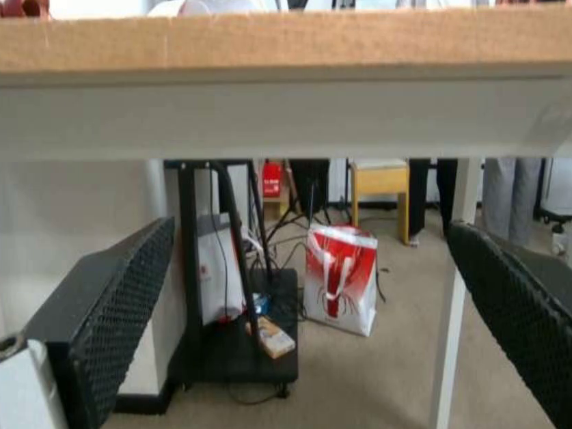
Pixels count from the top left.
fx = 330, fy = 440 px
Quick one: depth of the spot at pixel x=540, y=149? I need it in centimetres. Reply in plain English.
The spot at pixel x=540, y=149 sits 26.3 cm from the camera.
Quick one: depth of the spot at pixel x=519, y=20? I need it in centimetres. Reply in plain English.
The spot at pixel x=519, y=20 sits 15.3 cm from the camera.
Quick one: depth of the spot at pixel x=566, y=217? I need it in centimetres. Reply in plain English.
The spot at pixel x=566, y=217 sits 249.9 cm from the camera.
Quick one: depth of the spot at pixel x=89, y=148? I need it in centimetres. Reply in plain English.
The spot at pixel x=89, y=148 sits 27.0 cm from the camera.
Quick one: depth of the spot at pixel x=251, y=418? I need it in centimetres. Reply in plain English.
The spot at pixel x=251, y=418 sits 98.6 cm from the camera.
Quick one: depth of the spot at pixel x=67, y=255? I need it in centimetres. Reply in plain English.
The spot at pixel x=67, y=255 sits 90.9 cm from the camera.
